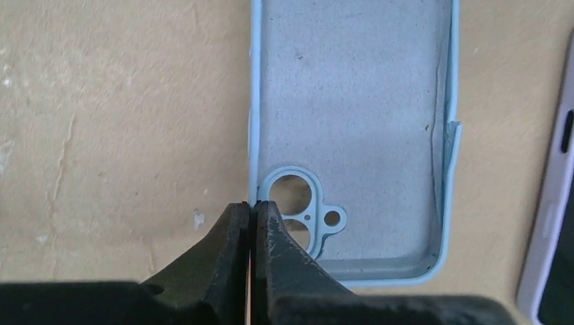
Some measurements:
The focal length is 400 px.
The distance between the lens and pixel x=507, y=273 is 20 cm.
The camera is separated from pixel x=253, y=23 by 15 cm.
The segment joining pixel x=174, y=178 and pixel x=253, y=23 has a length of 7 cm.
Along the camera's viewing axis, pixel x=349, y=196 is 16 cm out.
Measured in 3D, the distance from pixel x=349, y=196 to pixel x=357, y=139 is 2 cm.
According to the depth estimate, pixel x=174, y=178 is 17 cm from the camera.
